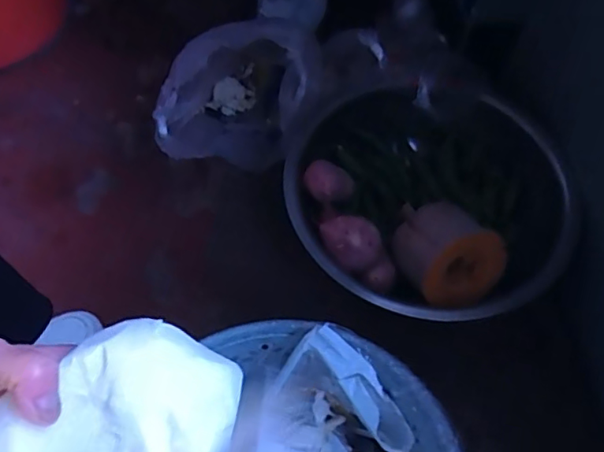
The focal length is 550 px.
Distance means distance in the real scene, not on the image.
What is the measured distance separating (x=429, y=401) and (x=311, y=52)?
52.2cm

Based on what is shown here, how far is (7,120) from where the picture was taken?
2.902 feet

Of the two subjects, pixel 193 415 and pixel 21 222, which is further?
pixel 21 222

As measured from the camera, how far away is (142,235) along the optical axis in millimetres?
785

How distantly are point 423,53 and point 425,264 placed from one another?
33.2 centimetres

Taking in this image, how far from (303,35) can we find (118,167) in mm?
333

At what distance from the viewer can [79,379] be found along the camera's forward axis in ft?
0.910

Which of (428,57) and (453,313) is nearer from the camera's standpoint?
(453,313)

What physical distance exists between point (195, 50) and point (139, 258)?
30.2cm

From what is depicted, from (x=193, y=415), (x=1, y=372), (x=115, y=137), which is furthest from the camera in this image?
(x=115, y=137)

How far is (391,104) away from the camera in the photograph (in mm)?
796

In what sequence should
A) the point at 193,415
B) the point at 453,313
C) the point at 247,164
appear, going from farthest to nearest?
the point at 247,164 → the point at 453,313 → the point at 193,415

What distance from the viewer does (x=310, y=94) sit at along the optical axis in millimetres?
777

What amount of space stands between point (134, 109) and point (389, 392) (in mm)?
651

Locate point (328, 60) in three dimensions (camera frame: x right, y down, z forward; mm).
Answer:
(37, -231, 758)

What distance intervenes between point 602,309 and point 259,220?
1.581ft

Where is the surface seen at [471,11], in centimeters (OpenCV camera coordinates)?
(25.4, -32.2, 81.8)

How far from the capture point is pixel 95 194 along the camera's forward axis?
0.796 metres

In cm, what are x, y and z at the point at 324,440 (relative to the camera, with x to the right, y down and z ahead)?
(1.9, 18.6, 47.1)

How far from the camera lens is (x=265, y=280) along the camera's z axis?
2.512 feet

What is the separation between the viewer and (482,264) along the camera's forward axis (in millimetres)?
637

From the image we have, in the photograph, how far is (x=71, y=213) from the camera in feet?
2.581

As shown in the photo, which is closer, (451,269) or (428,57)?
(451,269)
